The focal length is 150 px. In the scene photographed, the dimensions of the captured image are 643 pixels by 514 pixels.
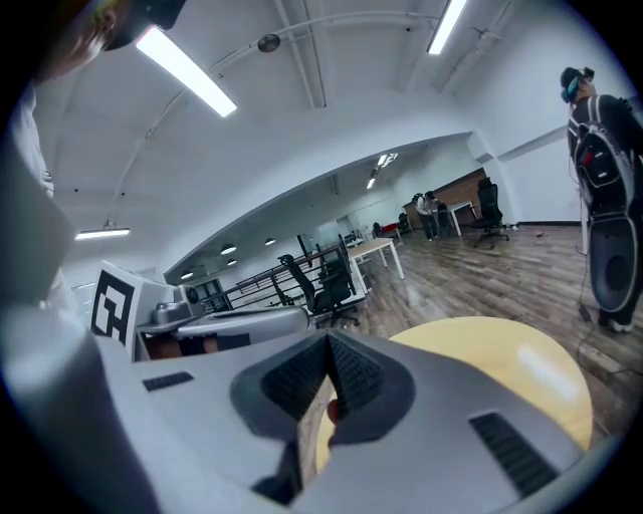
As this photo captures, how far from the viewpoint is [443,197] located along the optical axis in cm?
411.8

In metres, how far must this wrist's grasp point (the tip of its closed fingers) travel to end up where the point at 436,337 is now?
0.491

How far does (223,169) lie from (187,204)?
1.223 meters

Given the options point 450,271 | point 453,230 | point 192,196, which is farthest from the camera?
point 453,230

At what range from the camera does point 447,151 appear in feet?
9.863

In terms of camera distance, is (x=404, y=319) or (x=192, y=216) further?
(x=192, y=216)

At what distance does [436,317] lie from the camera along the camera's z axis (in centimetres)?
129.6

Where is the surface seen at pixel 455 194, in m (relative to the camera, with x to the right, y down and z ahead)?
(3.867, -1.782, 3.537)

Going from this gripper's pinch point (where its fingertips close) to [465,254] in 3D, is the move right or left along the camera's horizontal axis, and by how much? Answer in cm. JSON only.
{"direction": "right", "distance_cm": 255.1}

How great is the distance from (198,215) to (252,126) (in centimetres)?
212.7

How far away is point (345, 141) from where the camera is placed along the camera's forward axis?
7.223ft

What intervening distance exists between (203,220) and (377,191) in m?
6.294

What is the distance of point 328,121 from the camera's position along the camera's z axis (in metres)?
2.163

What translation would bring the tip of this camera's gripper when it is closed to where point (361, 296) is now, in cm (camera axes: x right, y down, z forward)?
(60.6, 67.1, 237.7)

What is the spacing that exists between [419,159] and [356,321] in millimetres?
5680

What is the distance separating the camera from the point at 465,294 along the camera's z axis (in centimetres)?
134.8

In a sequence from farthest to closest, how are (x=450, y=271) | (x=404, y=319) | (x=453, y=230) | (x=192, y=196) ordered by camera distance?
(x=453, y=230) → (x=192, y=196) → (x=450, y=271) → (x=404, y=319)

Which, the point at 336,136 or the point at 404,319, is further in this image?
the point at 336,136

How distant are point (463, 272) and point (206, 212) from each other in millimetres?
4712

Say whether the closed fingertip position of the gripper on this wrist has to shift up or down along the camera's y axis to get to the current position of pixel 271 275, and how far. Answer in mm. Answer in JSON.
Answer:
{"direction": "down", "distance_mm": 341}

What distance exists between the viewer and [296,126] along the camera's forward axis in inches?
87.31

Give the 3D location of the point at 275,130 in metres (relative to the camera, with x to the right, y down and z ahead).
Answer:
(-0.912, -2.265, 2.244)

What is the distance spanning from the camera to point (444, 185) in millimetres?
3816

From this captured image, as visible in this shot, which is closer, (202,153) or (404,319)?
(404,319)

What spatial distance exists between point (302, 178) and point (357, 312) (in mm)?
2318

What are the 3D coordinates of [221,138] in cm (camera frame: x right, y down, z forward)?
(-212.1, -236.4, 227.7)

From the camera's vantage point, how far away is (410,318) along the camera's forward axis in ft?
4.905
